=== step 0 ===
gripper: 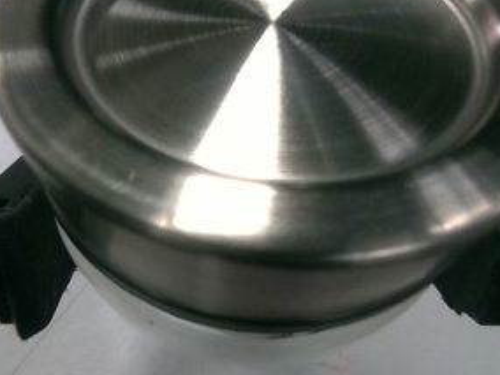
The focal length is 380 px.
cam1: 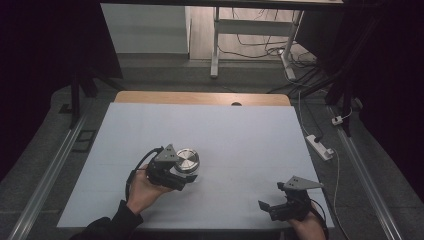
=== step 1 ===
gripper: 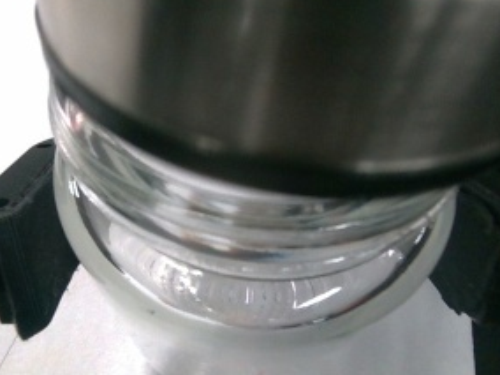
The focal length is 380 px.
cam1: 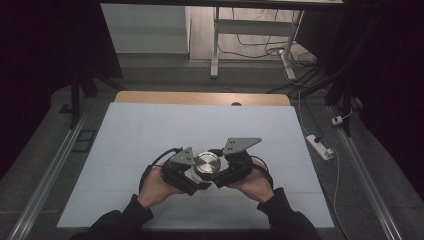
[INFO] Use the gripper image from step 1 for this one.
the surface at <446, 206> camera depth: 8 centimetres
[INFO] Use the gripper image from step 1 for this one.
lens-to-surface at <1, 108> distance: 22 centimetres
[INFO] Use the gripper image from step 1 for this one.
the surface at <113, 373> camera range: 16 centimetres
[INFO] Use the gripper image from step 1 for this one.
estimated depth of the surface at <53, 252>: 8 centimetres
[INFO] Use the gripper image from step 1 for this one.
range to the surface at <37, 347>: 16 centimetres
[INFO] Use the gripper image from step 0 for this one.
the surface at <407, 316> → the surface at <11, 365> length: 18 centimetres
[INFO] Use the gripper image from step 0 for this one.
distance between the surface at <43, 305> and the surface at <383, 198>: 7 centimetres
